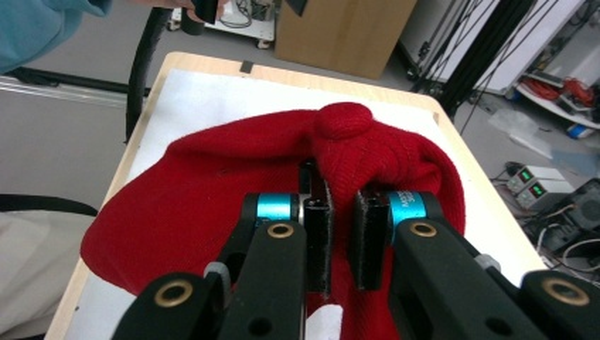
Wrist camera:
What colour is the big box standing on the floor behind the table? The box is brown.
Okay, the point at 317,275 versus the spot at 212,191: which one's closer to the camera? The point at 317,275 is in front.
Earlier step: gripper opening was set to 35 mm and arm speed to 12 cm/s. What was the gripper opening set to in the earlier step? 35 mm
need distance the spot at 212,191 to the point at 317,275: Around 59 millimeters.
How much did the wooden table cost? The photo can't tell me that.
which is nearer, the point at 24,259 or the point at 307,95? It looks like the point at 24,259 is nearer.
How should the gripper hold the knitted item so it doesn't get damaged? Gently, without snagging the knit.
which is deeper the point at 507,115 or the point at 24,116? The point at 507,115 is further.
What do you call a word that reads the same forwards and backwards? A palindrome.
